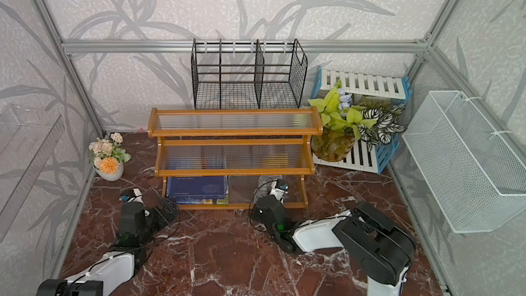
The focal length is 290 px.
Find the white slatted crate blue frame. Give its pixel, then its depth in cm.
(362, 88), 98.7 cm
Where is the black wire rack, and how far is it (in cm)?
(227, 74), 107.1 cm
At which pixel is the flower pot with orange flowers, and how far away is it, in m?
(108, 159), 0.999 m
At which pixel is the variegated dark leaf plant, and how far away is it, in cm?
(385, 114), 91.3 cm
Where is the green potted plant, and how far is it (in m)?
(341, 124), 0.927 m
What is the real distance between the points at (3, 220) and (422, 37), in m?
1.267
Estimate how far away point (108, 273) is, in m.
0.539
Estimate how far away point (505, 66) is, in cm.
72.2
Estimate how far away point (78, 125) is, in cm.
110.9
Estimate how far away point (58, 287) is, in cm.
45.2
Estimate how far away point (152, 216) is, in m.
0.787
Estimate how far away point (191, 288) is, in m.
0.837
